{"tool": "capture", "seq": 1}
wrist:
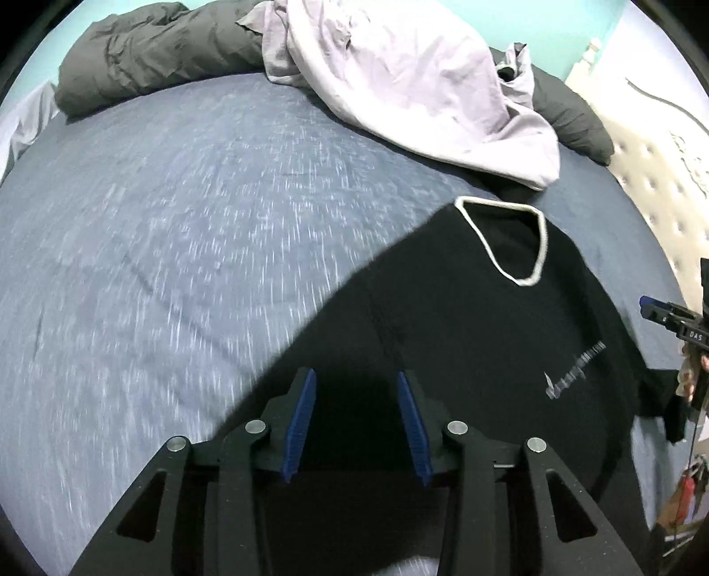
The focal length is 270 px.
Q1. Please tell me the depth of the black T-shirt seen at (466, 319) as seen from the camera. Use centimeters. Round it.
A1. 19

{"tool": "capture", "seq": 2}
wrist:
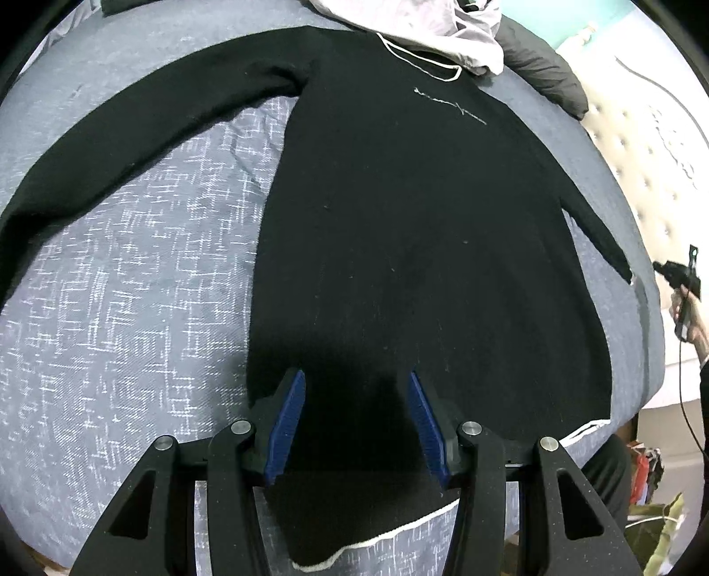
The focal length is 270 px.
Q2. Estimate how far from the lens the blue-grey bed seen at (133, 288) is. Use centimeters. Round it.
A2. 12

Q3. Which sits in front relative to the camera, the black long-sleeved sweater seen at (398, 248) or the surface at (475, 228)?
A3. black long-sleeved sweater seen at (398, 248)

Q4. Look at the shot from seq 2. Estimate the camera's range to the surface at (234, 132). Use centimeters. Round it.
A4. 17

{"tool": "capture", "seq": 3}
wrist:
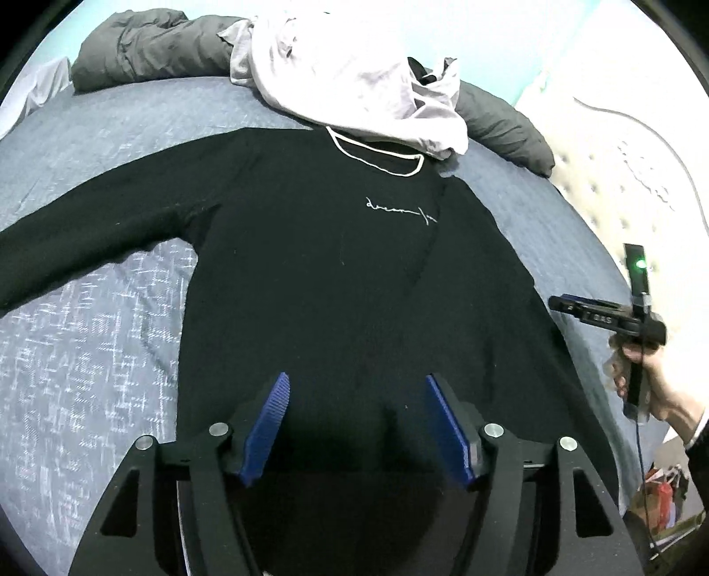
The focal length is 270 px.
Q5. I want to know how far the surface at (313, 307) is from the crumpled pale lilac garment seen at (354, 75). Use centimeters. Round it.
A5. 51

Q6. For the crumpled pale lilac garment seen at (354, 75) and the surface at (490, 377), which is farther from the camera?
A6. crumpled pale lilac garment seen at (354, 75)

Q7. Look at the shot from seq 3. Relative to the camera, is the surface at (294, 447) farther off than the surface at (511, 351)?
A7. no

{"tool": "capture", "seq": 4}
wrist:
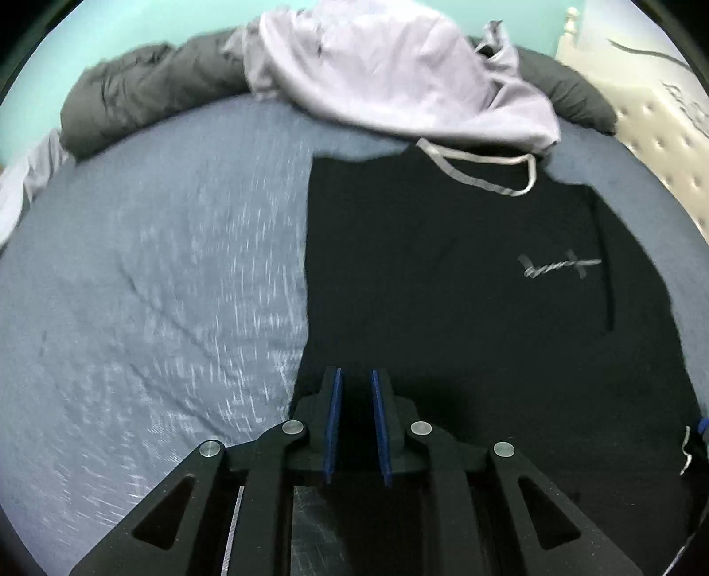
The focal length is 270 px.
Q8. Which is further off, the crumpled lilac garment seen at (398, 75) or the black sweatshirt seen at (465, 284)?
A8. crumpled lilac garment

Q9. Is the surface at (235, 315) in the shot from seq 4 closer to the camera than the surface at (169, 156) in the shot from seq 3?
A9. yes

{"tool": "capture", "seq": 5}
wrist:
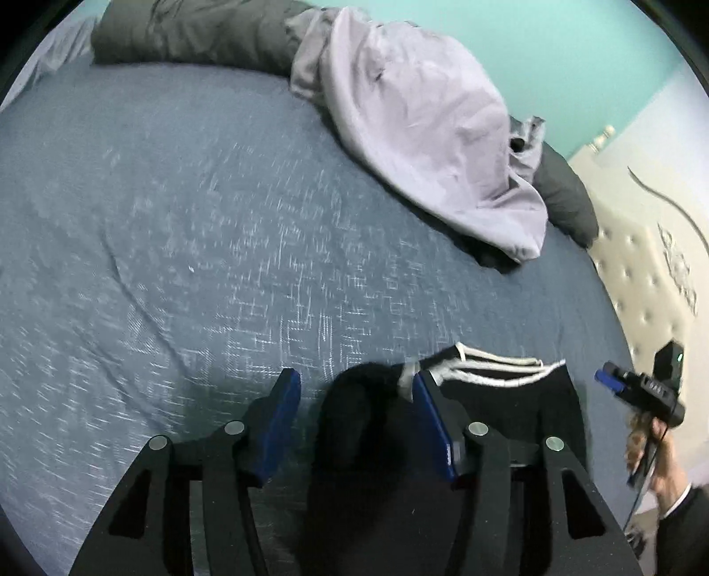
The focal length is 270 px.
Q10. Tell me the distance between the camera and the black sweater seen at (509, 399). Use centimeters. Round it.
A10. 25

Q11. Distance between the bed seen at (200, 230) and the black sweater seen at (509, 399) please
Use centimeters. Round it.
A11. 34

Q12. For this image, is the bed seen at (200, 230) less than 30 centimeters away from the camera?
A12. yes

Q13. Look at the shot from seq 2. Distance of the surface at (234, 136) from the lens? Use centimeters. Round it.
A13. 17

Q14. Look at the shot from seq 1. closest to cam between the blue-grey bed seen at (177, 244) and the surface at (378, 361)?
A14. surface at (378, 361)

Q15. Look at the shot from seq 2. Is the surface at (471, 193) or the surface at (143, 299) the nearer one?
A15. surface at (143, 299)

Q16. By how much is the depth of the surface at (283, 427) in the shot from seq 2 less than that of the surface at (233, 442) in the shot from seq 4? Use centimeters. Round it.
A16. 4

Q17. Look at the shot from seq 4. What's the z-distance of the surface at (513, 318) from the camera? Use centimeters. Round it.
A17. 16

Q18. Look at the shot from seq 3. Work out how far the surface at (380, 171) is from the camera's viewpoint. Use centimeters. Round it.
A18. 35

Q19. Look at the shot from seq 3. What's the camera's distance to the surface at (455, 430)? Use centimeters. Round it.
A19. 7

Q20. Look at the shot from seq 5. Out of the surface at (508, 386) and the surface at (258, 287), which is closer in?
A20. surface at (258, 287)

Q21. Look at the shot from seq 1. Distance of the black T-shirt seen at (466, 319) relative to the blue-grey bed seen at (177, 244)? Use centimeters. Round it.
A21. 24

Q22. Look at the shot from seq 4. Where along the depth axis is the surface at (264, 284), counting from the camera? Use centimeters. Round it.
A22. 18

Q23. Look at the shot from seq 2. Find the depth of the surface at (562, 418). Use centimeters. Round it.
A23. 20

